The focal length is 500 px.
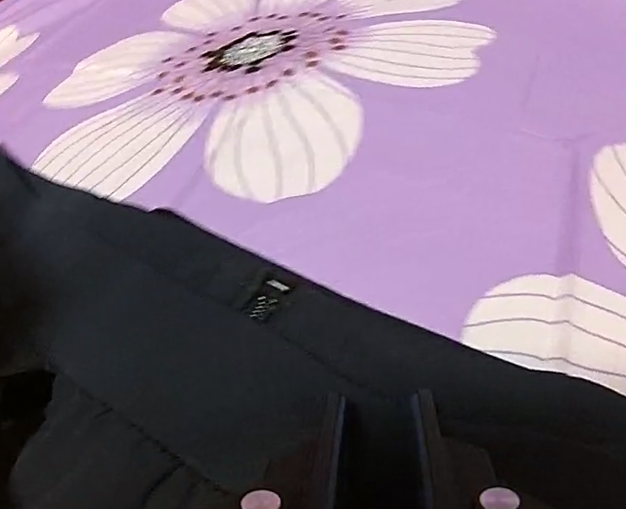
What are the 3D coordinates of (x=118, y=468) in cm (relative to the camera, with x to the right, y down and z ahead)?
(-5.7, 5.9, 12.6)

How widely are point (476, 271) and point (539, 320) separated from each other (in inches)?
1.06

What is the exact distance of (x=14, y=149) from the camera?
0.26 m

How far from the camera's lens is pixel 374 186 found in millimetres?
188

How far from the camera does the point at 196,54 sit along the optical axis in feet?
0.91

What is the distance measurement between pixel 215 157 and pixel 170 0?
213 millimetres

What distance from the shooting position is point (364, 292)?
162 millimetres

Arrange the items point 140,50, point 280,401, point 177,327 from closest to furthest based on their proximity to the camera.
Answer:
point 280,401 → point 177,327 → point 140,50

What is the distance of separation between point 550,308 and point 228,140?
152 mm

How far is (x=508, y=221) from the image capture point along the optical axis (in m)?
0.17

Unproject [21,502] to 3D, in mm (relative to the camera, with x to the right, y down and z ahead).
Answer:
(-94, 73, 122)

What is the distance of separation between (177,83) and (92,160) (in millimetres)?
64

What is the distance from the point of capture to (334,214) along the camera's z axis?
0.18m

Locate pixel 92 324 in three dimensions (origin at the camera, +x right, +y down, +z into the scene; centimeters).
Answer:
(-7.6, 2.3, 15.9)

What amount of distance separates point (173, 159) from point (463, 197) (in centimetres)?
12.9

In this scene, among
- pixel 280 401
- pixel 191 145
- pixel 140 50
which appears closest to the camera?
pixel 280 401

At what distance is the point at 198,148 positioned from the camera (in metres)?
0.22

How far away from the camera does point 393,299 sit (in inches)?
6.23

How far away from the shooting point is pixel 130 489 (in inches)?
4.76

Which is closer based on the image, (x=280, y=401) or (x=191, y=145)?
(x=280, y=401)

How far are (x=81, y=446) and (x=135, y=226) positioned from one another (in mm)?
85

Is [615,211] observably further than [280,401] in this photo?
Yes

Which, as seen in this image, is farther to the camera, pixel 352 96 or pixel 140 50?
pixel 140 50
